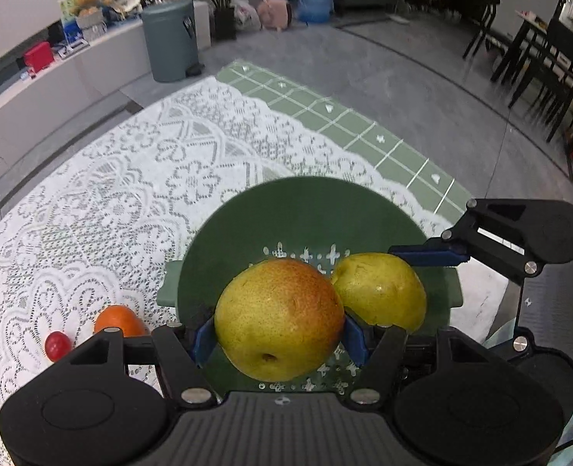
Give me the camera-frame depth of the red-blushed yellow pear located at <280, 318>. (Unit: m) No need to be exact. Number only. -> 0.11
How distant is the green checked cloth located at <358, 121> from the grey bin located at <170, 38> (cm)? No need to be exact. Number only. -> 112
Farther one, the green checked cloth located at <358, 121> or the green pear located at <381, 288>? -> green checked cloth
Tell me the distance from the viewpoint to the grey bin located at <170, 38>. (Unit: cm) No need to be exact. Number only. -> 101
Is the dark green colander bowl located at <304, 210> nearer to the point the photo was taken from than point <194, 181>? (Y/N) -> Y
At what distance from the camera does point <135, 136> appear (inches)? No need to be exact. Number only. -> 15
